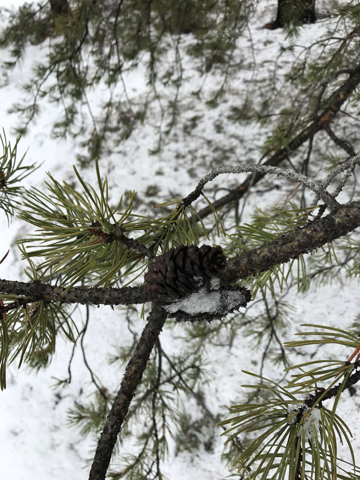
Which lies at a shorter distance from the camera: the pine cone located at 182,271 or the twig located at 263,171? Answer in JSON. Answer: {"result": "pine cone"}
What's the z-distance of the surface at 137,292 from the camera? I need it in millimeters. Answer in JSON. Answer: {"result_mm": 243}
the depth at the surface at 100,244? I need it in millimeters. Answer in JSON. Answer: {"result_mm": 266}
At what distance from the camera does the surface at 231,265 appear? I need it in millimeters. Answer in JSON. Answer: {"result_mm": 245}
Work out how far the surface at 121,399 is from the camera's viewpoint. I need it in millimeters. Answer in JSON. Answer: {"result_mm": 242}
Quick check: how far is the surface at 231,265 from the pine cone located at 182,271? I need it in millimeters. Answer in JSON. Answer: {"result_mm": 52}
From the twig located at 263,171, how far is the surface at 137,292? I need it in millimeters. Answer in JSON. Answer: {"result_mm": 122}
